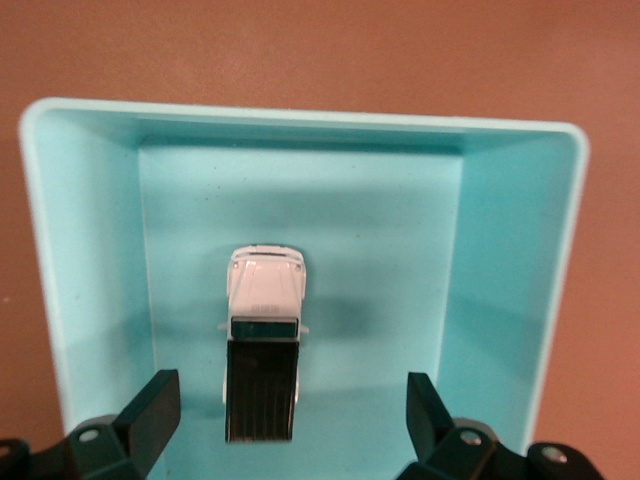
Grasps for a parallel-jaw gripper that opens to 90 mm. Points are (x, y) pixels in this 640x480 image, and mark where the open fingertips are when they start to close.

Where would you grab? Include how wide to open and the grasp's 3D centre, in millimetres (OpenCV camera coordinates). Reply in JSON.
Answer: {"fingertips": [[213, 337], [313, 334]], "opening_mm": 65, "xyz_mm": [-38, 62, 255]}

